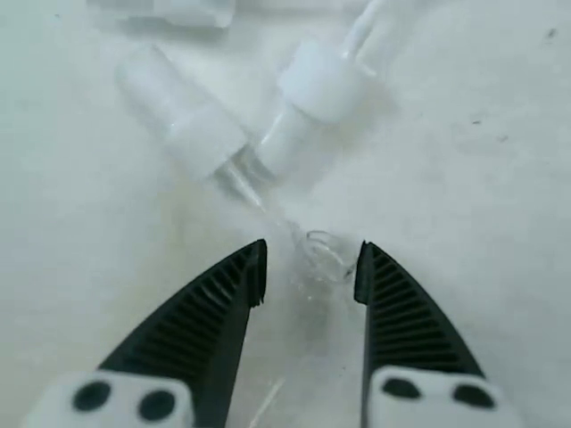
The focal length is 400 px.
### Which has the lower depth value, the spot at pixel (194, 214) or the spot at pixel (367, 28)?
That's the spot at pixel (367, 28).

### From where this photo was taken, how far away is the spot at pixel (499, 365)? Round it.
Roughly 0.15 m from the viewpoint.

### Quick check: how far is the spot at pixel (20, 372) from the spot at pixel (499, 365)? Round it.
It comes to 0.22 m.

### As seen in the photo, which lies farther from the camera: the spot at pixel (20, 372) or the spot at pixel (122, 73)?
the spot at pixel (20, 372)

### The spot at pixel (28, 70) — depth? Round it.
It's roughly 0.15 m from the lens.

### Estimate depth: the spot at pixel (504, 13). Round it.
I'd estimate 0.12 m.

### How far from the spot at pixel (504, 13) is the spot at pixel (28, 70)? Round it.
My estimate is 0.17 m.

